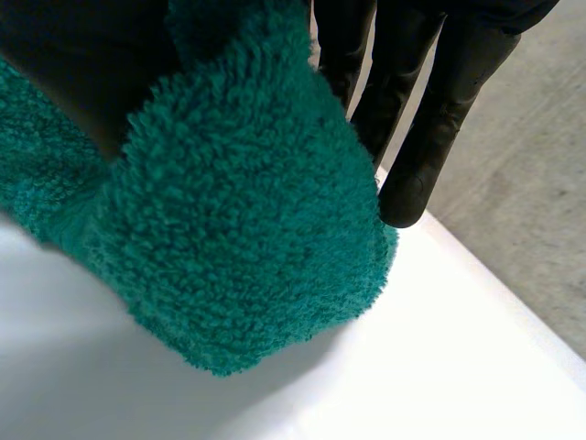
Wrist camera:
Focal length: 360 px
Query: What's the depth to point (x=478, y=169)?
Result: approx. 59.6 cm
Query: Depth estimate for point (x=414, y=290), please.
Result: approx. 28.3 cm
Query: Depth of point (x=465, y=167) from the viewer?
Result: approx. 60.8 cm
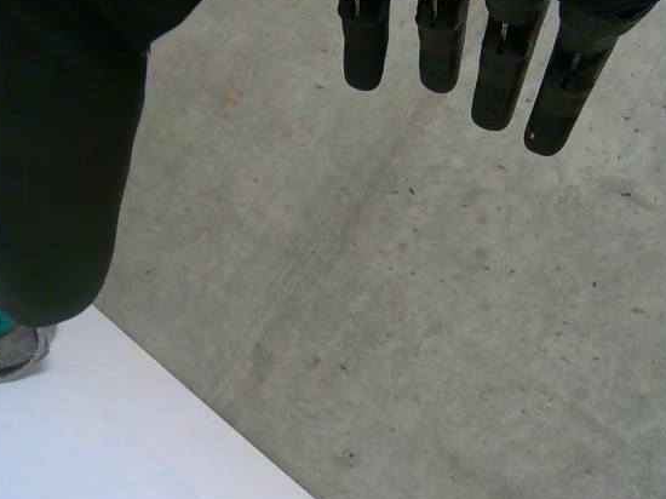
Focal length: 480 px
Query: What's the depth to point (x=319, y=373)?
Result: approx. 67.1 cm
Query: Depth estimate for point (x=182, y=246), please.
Result: approx. 75.9 cm
Query: Depth of point (x=555, y=356) from the viewer?
Result: approx. 59.1 cm
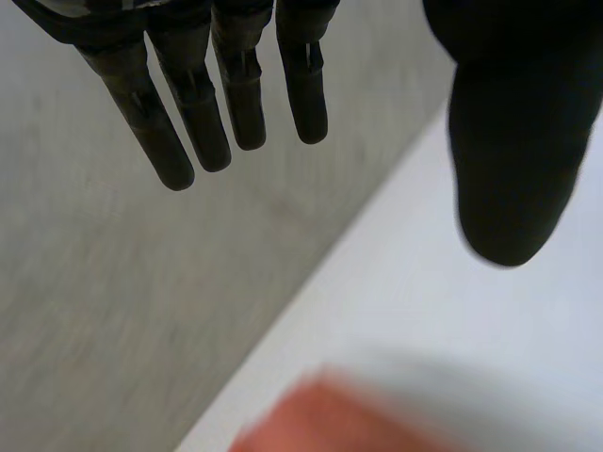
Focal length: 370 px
Query: What's the depth to point (x=393, y=143)?
Result: approx. 69.2 cm
Query: Depth estimate for point (x=360, y=17), please.
Result: approx. 70.8 cm
Query: Depth of point (x=412, y=119) from the viewer?
Result: approx. 72.2 cm
